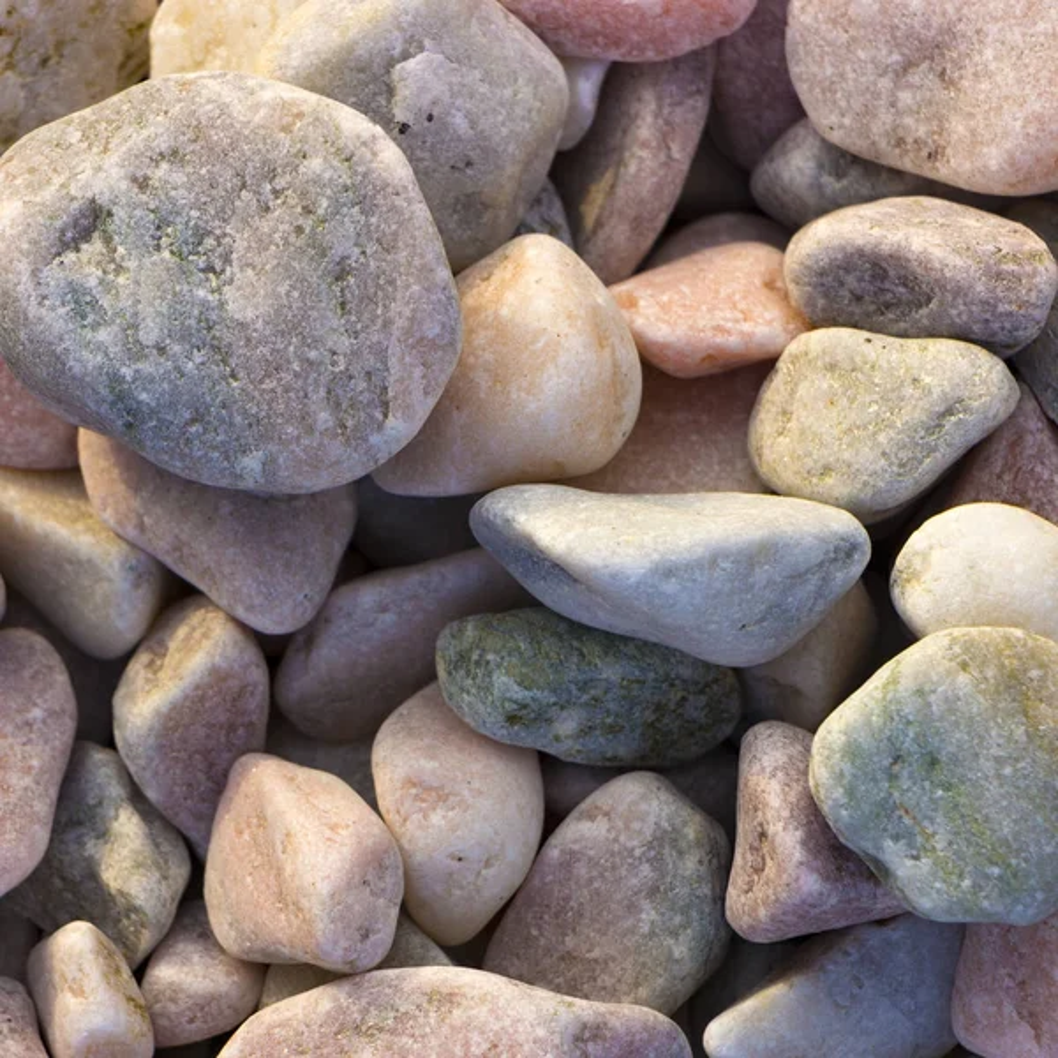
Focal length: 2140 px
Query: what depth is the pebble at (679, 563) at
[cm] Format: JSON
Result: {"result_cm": 25.7}
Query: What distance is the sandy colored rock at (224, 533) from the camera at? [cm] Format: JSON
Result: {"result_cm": 28.2}
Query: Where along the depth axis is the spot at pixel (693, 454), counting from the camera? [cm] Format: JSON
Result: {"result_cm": 29.7}
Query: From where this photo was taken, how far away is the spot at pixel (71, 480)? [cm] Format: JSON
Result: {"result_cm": 29.6}
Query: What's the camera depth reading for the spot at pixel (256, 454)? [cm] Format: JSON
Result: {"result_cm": 26.4}
